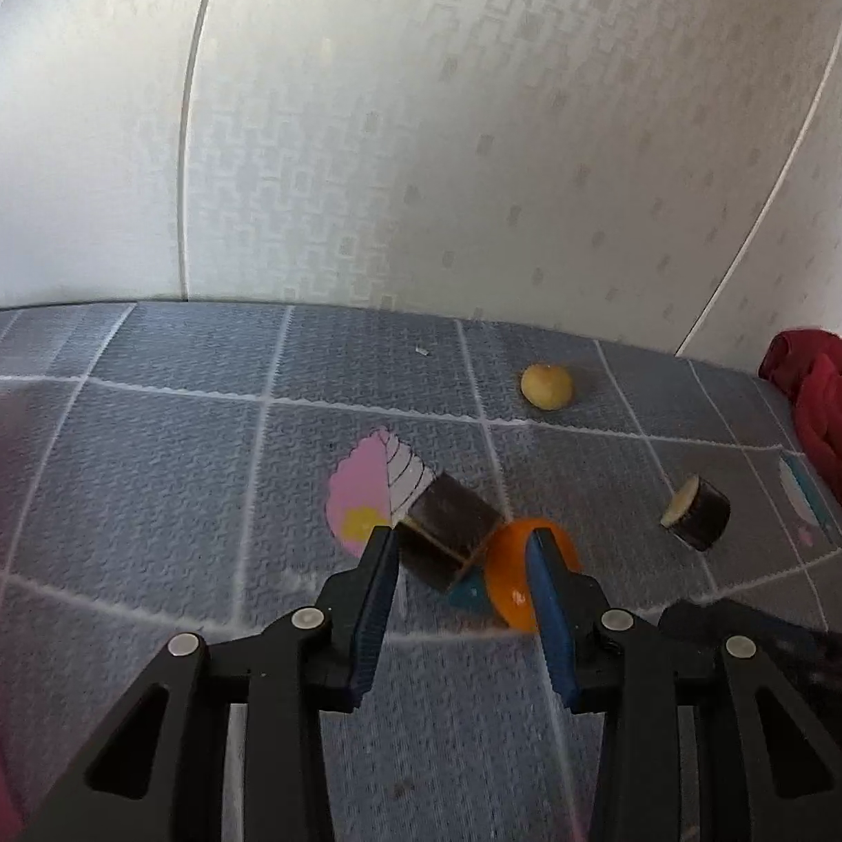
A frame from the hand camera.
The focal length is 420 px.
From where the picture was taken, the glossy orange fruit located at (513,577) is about 5 in away.
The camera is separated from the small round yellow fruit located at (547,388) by 9 in.
